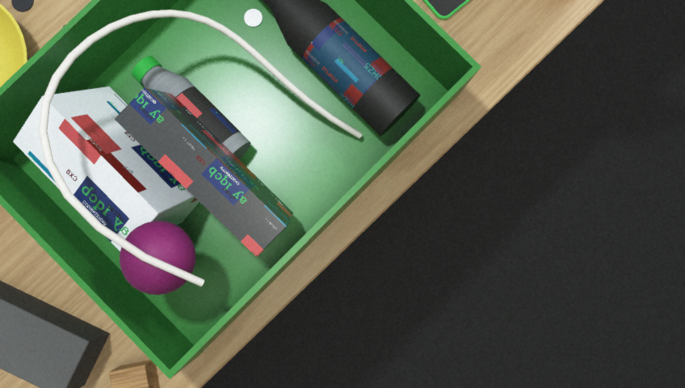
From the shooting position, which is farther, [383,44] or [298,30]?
[383,44]

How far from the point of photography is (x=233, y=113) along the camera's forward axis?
2.398ft

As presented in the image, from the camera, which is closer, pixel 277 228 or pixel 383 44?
pixel 277 228

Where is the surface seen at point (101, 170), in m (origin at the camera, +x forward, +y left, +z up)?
(0.616, 0.222, 0.021)

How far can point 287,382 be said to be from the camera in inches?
52.33

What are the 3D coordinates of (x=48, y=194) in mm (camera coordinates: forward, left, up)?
(724, 319, 0)

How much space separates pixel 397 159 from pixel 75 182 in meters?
0.33

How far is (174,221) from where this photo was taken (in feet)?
2.26

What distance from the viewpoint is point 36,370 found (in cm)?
65.3

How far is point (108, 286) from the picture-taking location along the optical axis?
644mm

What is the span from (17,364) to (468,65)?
52.2 centimetres

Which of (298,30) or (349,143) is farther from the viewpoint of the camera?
(349,143)

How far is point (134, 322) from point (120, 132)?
18.6cm

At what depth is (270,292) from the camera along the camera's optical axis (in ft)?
2.36

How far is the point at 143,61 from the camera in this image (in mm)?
696

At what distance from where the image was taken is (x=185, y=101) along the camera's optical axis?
684 millimetres

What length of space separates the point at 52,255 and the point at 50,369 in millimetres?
130
